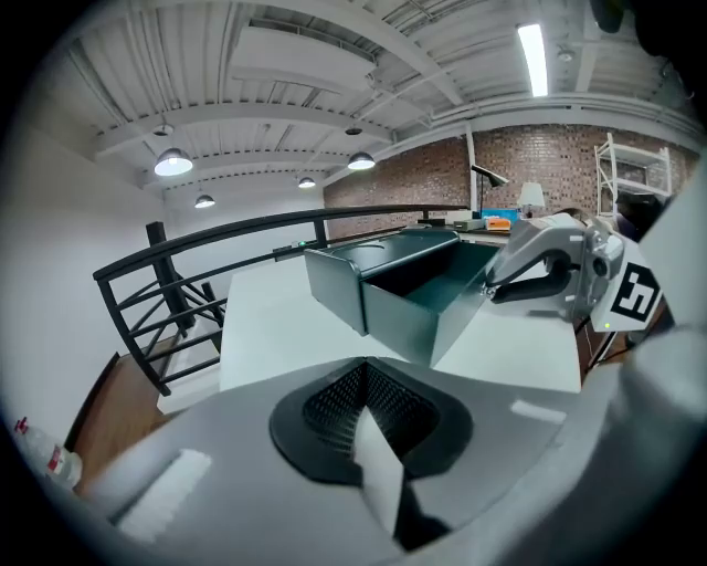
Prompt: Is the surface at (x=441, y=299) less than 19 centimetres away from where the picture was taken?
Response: No

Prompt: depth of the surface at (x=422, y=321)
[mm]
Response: 125 millimetres

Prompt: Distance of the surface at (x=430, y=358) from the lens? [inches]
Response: 4.9 inches

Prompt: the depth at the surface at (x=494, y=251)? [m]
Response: 0.253 metres

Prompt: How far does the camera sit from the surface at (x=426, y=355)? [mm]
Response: 127 millimetres

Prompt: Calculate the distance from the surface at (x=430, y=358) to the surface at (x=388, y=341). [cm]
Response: 5.4 centimetres

